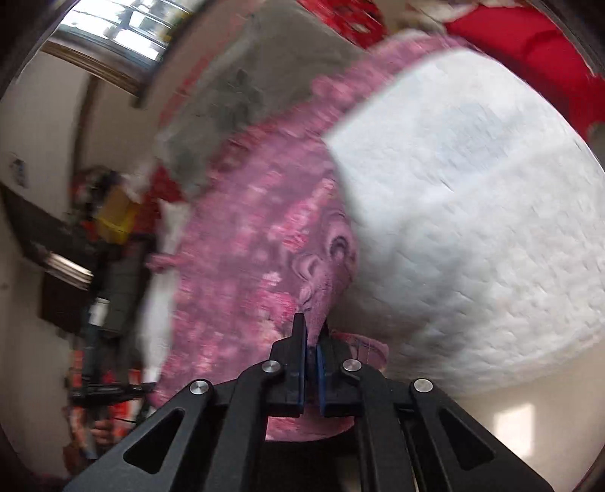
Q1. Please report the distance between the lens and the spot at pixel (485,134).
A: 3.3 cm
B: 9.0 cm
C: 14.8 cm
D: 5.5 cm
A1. C

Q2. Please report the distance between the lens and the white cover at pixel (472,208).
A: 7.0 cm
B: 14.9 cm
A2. B

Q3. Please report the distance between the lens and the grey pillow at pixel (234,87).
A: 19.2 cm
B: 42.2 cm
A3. B

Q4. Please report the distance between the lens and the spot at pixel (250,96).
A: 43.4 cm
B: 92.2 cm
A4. A

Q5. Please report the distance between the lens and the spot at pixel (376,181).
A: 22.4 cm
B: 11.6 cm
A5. A

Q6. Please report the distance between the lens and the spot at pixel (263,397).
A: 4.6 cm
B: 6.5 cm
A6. B

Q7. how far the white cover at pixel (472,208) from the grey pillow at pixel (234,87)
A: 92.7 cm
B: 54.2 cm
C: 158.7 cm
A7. B

